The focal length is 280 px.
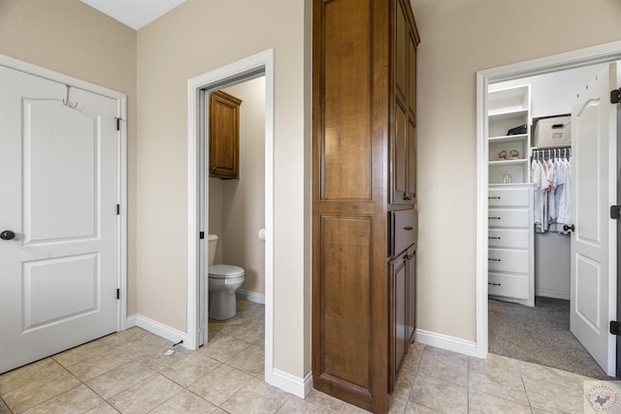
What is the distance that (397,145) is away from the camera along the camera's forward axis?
5.20 ft

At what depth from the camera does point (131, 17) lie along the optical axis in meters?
2.48

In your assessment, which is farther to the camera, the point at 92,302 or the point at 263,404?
the point at 92,302

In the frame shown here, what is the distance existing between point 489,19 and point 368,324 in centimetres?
223

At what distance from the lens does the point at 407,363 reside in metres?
1.98

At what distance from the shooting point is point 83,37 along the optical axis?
2.30 metres

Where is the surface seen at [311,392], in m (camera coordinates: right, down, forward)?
(0.01, 1.12, 1.69)

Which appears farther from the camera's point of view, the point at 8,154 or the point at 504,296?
the point at 504,296

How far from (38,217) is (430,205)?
2939 mm

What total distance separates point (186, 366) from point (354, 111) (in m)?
2.03

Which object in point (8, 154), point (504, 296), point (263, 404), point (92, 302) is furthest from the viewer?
point (504, 296)

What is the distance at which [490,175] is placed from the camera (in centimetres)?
356

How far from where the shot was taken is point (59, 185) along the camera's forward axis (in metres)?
2.14

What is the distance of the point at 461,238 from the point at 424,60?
56.0 inches

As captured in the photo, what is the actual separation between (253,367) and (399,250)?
129 cm

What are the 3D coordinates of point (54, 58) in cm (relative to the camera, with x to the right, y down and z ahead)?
(-195, -113, 214)

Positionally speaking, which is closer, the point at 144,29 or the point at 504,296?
the point at 144,29

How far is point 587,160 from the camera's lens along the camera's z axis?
6.99ft

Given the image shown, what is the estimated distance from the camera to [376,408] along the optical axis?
1.49 metres

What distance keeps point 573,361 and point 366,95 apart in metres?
2.36

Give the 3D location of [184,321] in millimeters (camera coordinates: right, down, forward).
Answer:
(-1010, 920, 2256)

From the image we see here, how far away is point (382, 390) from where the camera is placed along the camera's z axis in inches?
57.7

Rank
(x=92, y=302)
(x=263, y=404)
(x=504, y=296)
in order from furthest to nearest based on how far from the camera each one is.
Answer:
1. (x=504, y=296)
2. (x=92, y=302)
3. (x=263, y=404)
